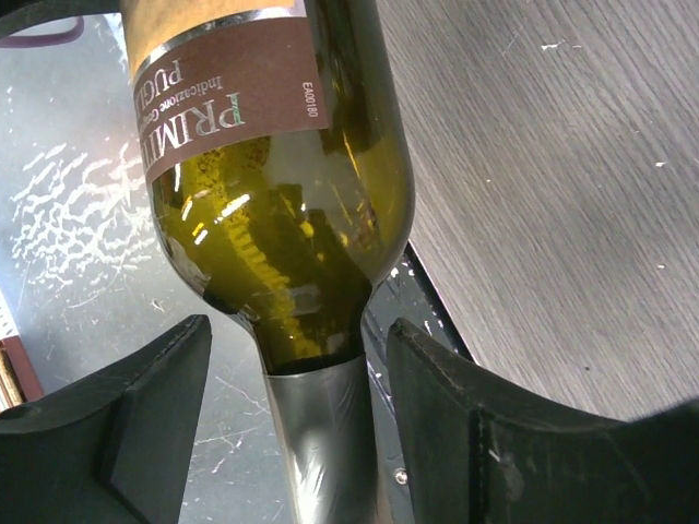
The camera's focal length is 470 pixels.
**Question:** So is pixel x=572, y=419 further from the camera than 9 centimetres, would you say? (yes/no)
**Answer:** No.

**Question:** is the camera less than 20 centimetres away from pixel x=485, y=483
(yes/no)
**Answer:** Yes.

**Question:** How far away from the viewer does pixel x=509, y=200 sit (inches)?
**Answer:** 10.6 inches.

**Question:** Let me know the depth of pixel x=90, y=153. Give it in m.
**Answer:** 0.409 metres.

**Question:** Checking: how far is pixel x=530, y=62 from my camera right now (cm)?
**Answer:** 25.4 centimetres.

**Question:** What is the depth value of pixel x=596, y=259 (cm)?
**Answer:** 25.7 centimetres.

